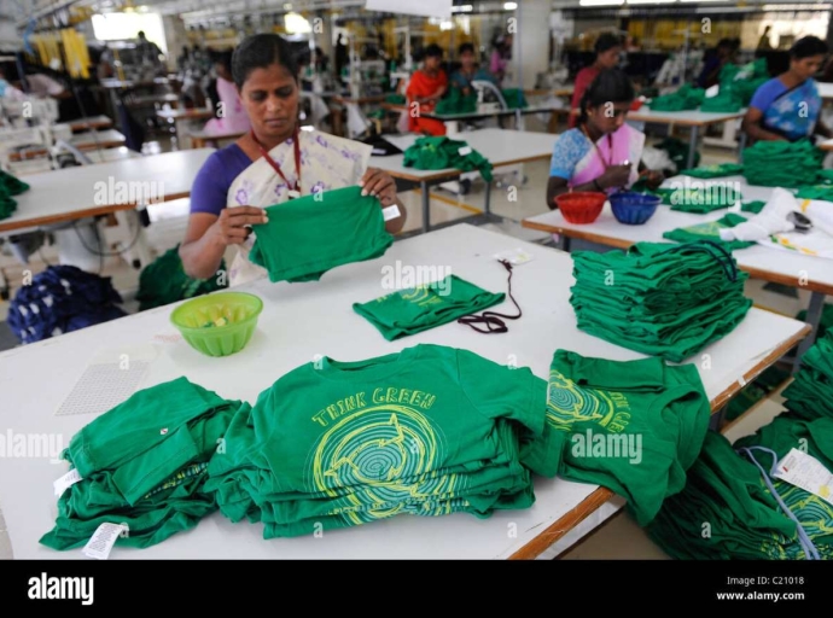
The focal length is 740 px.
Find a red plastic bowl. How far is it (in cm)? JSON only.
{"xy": [581, 205], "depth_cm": 224.2}
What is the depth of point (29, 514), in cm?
114.7
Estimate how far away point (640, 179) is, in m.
2.573
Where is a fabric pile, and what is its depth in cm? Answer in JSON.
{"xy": [380, 443], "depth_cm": 110.4}
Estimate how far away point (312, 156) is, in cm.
197.8
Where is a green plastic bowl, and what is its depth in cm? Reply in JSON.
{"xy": [214, 312], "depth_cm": 159.6}
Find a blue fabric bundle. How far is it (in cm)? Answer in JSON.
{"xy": [62, 303], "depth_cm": 228.9}
